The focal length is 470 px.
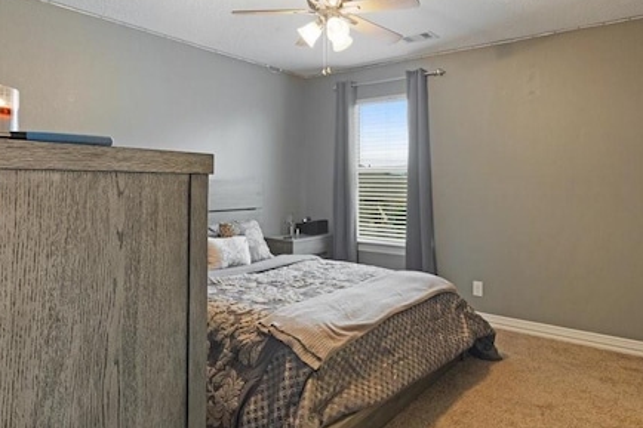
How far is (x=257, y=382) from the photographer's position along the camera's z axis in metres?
2.12

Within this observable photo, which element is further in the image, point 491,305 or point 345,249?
point 345,249

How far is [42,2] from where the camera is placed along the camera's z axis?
10.6ft

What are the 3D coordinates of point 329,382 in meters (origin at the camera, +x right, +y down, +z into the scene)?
(0.04, 0.74, 2.13)

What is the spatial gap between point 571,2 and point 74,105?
143 inches

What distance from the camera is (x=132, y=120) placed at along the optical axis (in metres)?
3.83

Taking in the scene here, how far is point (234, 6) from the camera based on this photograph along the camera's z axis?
3270 mm

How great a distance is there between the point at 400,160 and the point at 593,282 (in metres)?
2.03

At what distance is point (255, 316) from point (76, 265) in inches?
68.8

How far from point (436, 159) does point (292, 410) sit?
3049mm

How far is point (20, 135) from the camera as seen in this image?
63 cm

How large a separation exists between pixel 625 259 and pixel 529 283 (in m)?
0.75

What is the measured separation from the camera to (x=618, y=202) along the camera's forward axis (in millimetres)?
3479

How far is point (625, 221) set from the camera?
3.46 meters

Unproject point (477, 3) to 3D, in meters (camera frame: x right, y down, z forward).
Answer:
(1.10, -1.47, 3.11)

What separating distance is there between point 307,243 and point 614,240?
2752 mm

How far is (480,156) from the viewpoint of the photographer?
163 inches

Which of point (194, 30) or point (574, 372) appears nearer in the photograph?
point (574, 372)

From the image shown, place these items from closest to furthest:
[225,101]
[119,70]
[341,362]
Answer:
[341,362]
[119,70]
[225,101]

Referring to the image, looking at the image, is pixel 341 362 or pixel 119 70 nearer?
pixel 341 362

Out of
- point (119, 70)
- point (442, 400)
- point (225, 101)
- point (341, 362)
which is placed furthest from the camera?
point (225, 101)

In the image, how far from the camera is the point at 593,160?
3.56 metres

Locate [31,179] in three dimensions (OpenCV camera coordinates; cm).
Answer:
(-37, -5, 61)
